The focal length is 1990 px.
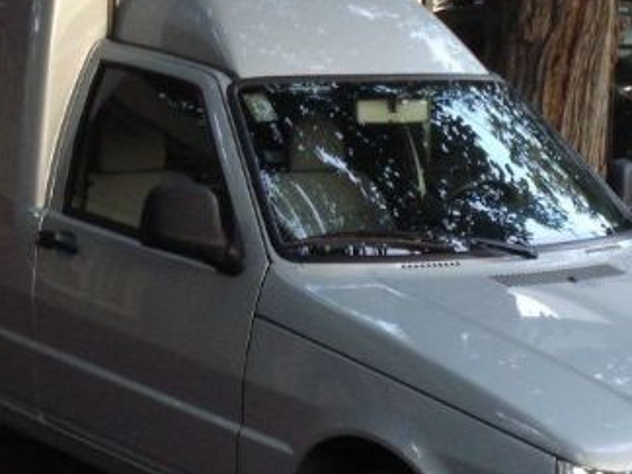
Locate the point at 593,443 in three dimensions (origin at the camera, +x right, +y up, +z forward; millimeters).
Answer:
(726, -540, 5174)

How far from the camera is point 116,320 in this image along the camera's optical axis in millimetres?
6572

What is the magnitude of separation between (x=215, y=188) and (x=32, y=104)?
3.17ft

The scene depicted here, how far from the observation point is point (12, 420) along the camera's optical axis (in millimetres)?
7211

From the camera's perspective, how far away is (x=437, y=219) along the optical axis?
254 inches

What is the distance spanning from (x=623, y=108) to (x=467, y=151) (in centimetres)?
890

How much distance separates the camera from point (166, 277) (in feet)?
21.0

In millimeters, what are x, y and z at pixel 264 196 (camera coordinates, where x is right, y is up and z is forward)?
(-161, 128, 6225)

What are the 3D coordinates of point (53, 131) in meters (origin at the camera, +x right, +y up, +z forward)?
(-0.91, 0.37, 6.97)

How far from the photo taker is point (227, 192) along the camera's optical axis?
630 cm

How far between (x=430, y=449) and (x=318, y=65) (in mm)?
1760

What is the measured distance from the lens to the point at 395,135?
22.0ft

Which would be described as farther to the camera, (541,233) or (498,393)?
(541,233)

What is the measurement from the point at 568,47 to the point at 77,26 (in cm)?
288

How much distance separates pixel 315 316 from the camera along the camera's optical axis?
5856mm

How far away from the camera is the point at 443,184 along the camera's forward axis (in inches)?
261

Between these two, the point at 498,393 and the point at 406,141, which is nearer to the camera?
the point at 498,393

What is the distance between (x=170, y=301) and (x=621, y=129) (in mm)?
9622

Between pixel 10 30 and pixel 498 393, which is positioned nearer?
pixel 498 393

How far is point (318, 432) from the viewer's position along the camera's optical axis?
578 cm

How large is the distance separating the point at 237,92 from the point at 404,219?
0.69 m
